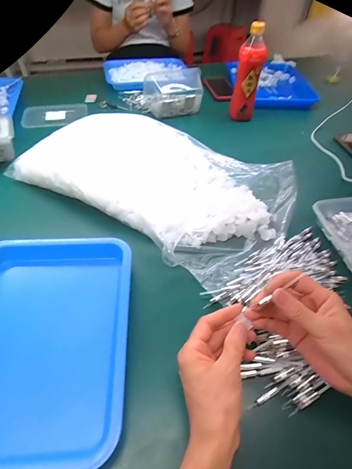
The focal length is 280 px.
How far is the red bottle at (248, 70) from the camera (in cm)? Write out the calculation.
Edges: (261, 20), (236, 120)
Actual size ~ 26.9 cm
Apparent size = sqrt((261 - 236)**2 + (120 - 20)**2) = 103 px
Depth = focal length * actual size / apparent size = 280 * 26.9 / 103 = 73.1 cm
